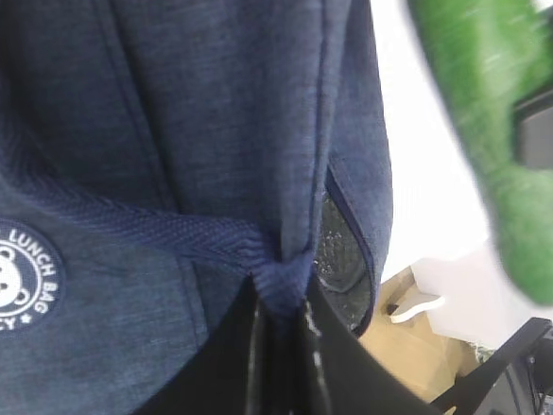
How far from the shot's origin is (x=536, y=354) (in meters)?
0.538

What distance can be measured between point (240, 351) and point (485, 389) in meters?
0.477

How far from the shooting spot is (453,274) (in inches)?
55.90

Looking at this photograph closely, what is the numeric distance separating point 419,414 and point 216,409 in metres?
0.029

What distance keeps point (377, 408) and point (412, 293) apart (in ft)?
5.193

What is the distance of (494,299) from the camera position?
135.5 cm

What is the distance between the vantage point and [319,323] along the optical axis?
99mm

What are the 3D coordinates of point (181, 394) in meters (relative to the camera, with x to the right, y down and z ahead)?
(-0.015, 0.030, 0.075)

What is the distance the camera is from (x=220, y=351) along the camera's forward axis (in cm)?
8.9

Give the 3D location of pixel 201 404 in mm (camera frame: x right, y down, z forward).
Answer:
(-11, 30, 72)

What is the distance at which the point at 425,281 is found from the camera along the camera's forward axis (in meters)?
1.527

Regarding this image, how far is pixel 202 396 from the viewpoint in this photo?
2.93 inches

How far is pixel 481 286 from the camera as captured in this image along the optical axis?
4.478 ft

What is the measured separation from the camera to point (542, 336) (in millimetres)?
546

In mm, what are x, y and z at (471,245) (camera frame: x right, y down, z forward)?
(193, 37, 468)
